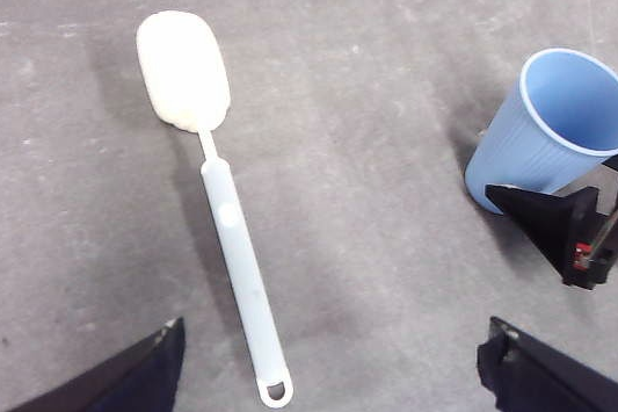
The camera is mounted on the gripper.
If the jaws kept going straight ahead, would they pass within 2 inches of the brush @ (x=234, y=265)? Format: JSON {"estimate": false}
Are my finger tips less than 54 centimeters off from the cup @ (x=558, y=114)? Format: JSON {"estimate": true}
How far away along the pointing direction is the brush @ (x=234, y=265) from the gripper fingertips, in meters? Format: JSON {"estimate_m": 0.187}
